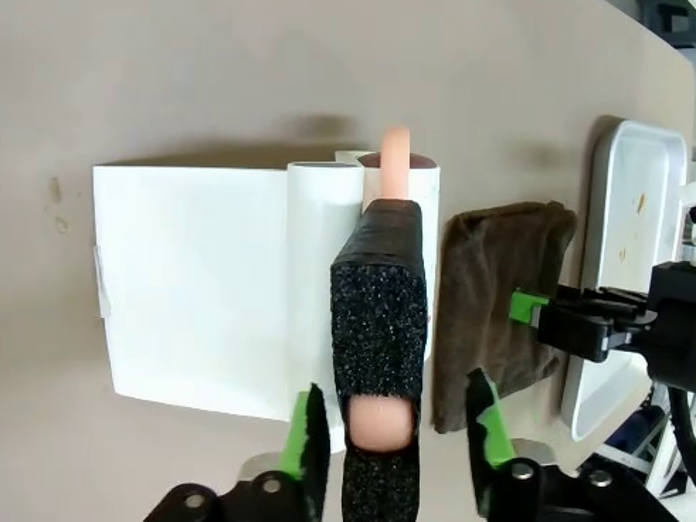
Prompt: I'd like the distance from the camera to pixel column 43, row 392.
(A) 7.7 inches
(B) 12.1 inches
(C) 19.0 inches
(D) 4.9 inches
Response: A

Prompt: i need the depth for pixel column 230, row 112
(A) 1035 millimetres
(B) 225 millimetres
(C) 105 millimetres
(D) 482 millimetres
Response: B

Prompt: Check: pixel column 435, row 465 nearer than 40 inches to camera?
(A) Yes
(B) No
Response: A

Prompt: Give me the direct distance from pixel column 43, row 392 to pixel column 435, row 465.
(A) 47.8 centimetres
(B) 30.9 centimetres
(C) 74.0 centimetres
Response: B

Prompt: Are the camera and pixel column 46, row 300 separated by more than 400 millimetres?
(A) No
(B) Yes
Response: A

